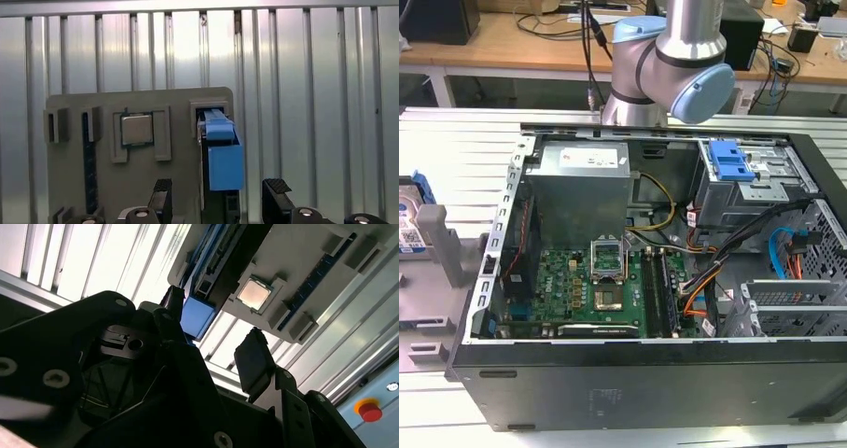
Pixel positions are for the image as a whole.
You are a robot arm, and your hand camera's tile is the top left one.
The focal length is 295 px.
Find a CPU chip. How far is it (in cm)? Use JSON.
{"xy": [136, 130], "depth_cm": 31.5}
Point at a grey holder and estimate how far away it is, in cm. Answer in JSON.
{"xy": [69, 194], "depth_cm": 32.3}
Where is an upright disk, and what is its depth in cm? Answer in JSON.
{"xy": [223, 164], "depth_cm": 17.5}
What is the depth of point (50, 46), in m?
0.335
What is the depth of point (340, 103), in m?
0.339
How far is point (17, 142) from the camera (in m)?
0.332
